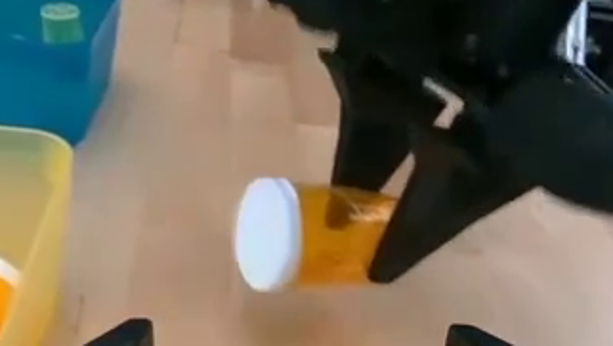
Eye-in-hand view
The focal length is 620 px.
**is the surface at (277,341) further away than 0.1 metres from cam**
Yes

**Given the surface at (359,132) and the surface at (430,65), return the one farther from the camera.**
Of the pair the surface at (359,132) and the surface at (430,65), the one farther out is the surface at (359,132).

**Report the depth value at the surface at (493,90). Give it in m.**
Measured from the camera, the surface at (493,90) is 0.223 metres away.

**Depth order question: does the surface at (228,71) come after the surface at (457,35) going away from the camera?**
Yes

**Calculate the distance from the surface at (430,65) to the surface at (277,341). Give it in m.**
In the real scene, the surface at (430,65) and the surface at (277,341) are separated by 0.132 metres, point to point.

**How far is the surface at (356,77) from me, looking through this camera (m)?**
The depth of the surface at (356,77) is 0.274 metres.

